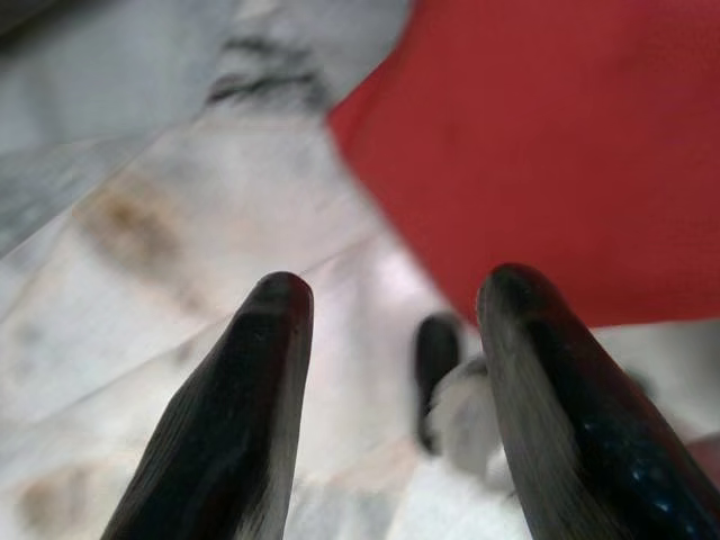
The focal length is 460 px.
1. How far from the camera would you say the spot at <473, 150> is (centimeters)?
~41.1 cm
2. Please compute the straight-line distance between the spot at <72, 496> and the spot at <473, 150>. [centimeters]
~72.1 cm
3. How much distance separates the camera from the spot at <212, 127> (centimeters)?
~65.1 cm
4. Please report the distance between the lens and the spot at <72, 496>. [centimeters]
~65.2 cm
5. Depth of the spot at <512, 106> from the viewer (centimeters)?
~35.5 cm
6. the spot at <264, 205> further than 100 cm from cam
no
